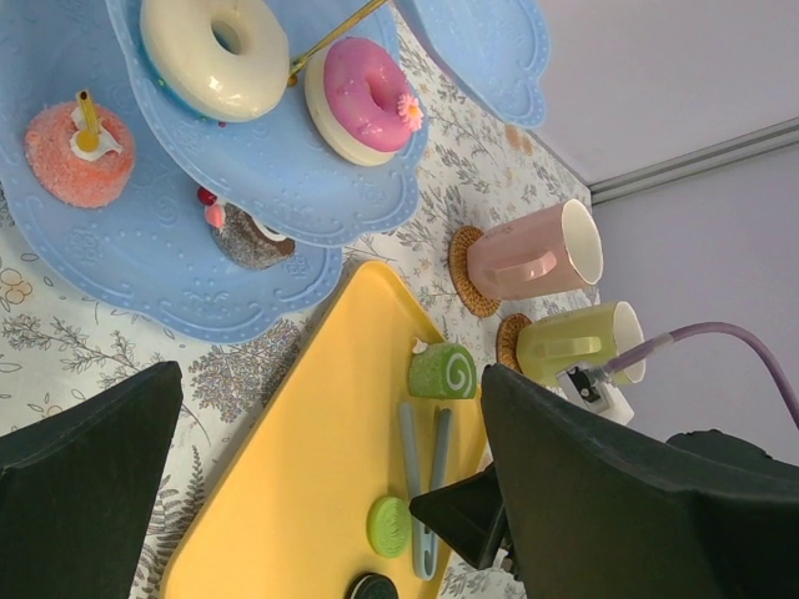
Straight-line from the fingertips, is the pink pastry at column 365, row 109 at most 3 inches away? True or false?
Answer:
False.
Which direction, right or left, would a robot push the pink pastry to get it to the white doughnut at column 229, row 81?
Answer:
Left.
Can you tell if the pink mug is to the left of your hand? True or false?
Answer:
False.
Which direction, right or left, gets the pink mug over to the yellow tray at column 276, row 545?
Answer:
Left.
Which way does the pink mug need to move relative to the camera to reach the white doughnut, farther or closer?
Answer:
Closer.
